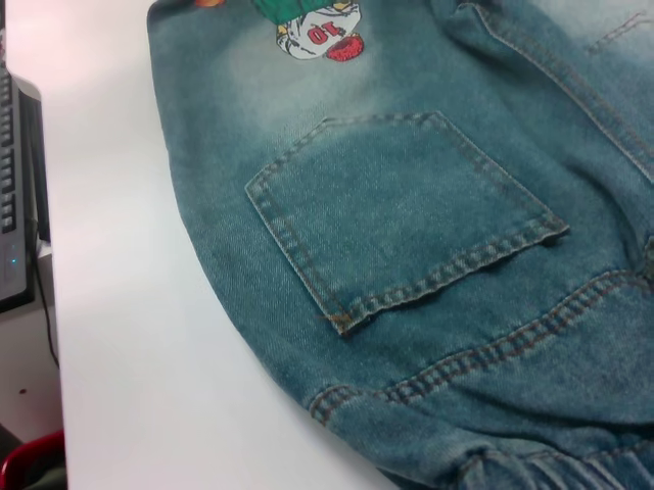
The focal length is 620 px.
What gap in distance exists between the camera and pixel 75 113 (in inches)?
16.78

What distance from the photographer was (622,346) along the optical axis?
9.76 inches

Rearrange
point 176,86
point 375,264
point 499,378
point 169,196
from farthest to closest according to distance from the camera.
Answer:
1. point 176,86
2. point 169,196
3. point 375,264
4. point 499,378

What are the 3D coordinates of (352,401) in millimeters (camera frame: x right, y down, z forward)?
(7, 61, 244)

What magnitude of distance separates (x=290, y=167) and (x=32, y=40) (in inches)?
11.59

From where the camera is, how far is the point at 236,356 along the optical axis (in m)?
0.279

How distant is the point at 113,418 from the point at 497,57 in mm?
284

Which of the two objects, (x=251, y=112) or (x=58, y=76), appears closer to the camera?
(x=251, y=112)

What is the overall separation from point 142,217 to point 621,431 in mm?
258

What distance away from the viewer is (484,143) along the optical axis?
336mm

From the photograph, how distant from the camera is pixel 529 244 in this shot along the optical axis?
0.287 m

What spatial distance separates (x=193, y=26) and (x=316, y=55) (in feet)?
0.372

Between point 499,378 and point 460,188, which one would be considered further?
point 460,188

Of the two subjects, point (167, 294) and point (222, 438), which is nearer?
point (222, 438)

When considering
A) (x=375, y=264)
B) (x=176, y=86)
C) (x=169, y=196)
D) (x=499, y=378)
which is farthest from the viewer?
(x=176, y=86)

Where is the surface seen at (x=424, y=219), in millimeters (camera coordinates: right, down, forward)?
(45, -14, 307)

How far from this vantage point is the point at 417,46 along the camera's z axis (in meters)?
0.404

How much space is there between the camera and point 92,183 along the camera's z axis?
0.376 m

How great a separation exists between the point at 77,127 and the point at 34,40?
0.142 metres

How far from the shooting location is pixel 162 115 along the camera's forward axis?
0.403m

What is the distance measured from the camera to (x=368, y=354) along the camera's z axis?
10.39 inches

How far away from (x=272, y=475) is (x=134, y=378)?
0.082m

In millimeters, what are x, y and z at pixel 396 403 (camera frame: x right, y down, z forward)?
(25, 61, 243)
